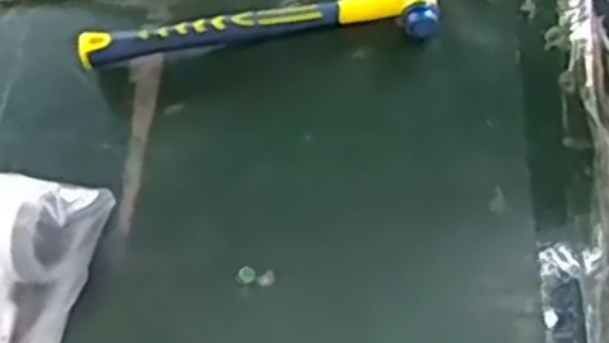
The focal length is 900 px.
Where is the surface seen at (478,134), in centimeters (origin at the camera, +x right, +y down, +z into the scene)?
(11.5, -2.4, 58.6)

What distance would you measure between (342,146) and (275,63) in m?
0.081

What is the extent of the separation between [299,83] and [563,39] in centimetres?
18.7

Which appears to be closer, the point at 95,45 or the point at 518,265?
the point at 518,265

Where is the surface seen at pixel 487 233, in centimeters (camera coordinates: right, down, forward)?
(11.4, 3.9, 55.2)

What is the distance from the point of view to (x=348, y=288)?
0.546 meters

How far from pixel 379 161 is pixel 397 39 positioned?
0.309ft

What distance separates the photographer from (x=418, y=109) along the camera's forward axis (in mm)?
592

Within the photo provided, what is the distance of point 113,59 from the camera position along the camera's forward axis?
2.098 ft

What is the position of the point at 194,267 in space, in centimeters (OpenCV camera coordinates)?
(-6.5, 5.8, 56.5)

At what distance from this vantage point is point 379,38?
24.36 inches

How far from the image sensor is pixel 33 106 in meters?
0.638

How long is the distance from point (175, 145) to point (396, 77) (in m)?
0.152

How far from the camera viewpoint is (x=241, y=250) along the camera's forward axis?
56.6 cm

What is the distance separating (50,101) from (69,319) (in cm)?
16.2

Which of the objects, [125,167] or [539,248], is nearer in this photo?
[539,248]

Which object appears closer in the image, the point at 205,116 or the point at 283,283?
the point at 283,283

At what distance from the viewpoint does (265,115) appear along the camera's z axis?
1.974 feet

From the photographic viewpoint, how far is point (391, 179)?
0.574 metres

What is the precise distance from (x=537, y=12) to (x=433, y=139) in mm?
136

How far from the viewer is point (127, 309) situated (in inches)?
21.92
